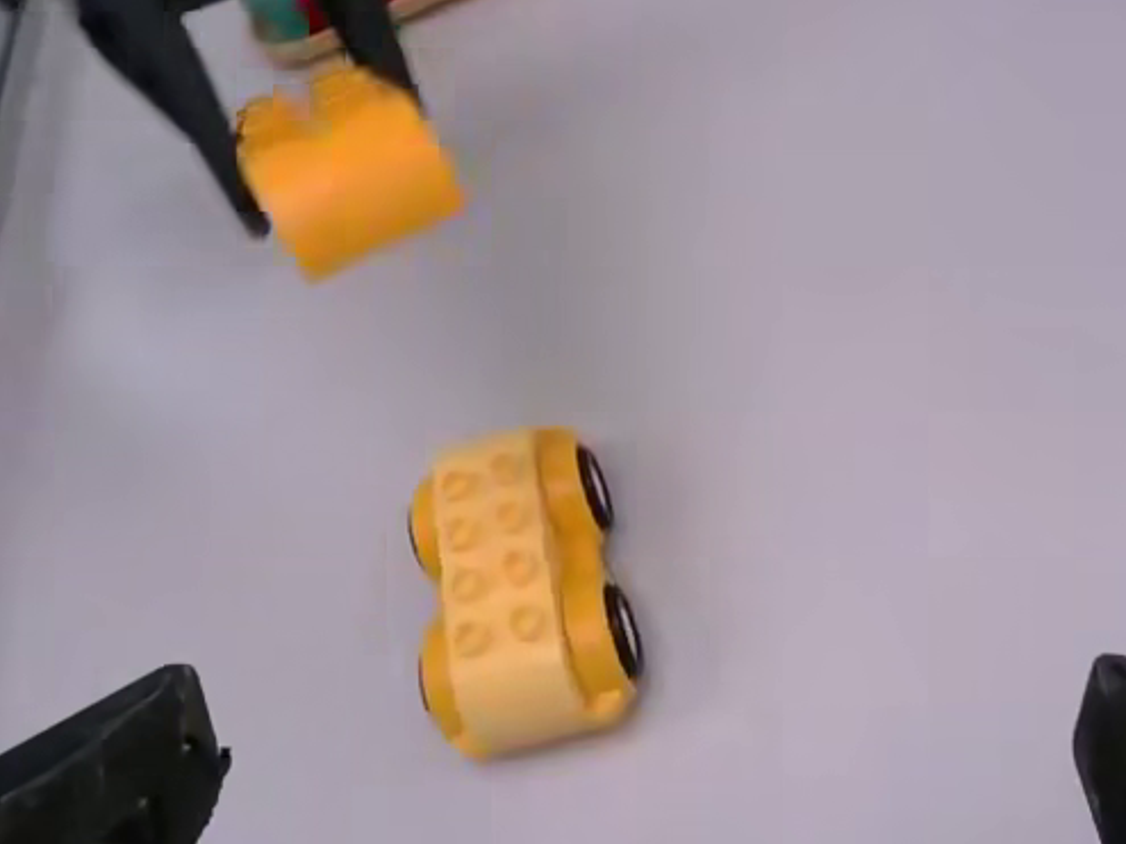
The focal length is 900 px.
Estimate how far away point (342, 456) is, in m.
0.333
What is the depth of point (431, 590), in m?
0.295
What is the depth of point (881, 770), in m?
0.234
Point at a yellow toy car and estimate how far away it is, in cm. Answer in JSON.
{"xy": [533, 642], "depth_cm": 23.9}
